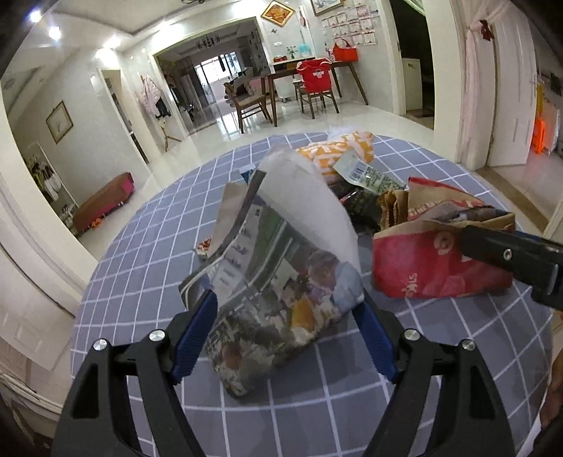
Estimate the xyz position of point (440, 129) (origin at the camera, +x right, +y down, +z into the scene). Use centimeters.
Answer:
(126.3, -84.7, 124.5)

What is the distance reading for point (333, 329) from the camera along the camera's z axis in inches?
5.23

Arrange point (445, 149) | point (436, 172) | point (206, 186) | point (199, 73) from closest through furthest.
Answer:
point (436, 172), point (206, 186), point (445, 149), point (199, 73)

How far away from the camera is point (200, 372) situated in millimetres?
128

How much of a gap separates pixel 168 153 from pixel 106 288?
12.862ft

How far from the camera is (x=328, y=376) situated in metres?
0.112

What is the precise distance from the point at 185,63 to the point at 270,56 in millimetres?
1992

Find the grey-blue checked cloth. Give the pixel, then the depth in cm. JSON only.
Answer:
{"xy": [158, 229], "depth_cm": 27.2}

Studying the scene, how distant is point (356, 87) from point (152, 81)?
3492 mm

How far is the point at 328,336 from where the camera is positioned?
0.130 m

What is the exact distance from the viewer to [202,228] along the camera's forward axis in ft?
0.786

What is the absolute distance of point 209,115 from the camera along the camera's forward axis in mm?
4019

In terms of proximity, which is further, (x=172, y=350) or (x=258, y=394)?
(x=258, y=394)

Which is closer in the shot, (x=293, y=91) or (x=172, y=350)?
(x=172, y=350)

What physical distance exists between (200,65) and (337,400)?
18.150 feet

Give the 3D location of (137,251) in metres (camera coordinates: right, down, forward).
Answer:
(-0.203, 0.023, 0.252)

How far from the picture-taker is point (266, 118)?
2818mm

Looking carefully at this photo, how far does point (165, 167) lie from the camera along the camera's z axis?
2791mm
